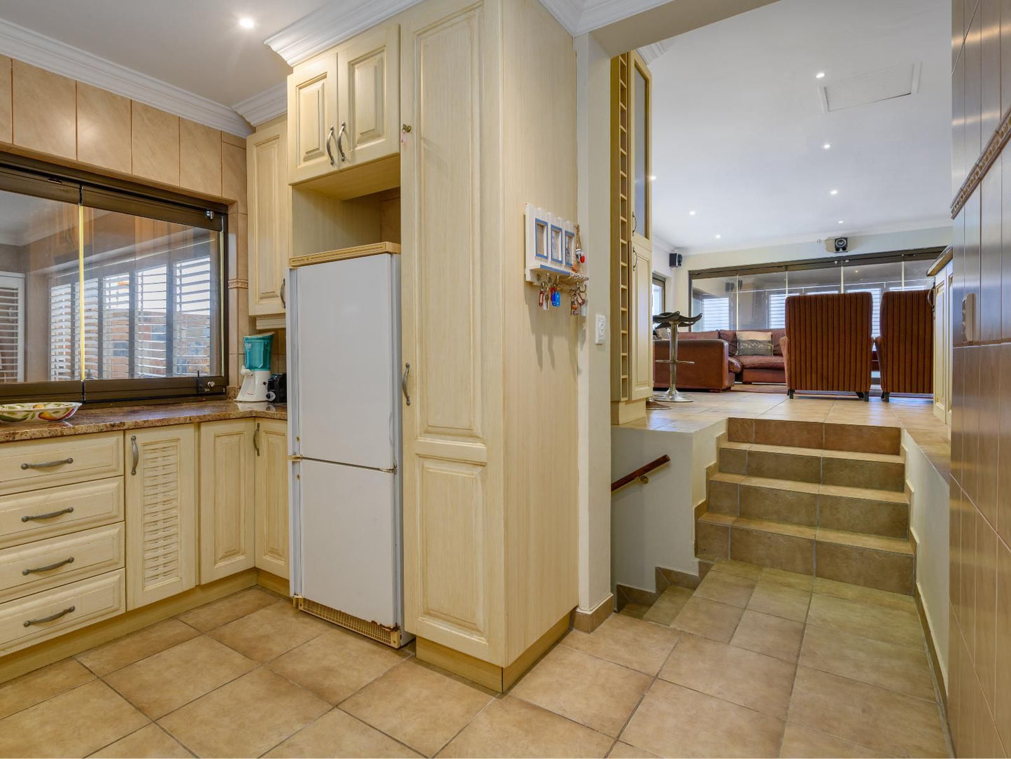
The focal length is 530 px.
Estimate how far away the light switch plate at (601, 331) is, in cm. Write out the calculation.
Endpoints: (601, 314), (600, 345)
True size ≈ 13.2 cm
Size in pixels = √((601 − 600)² + (345 − 314)²) = 31 px
Depth = focal length × true size / size in pixels = 530 × 13.2 / 31 = 225.7 cm
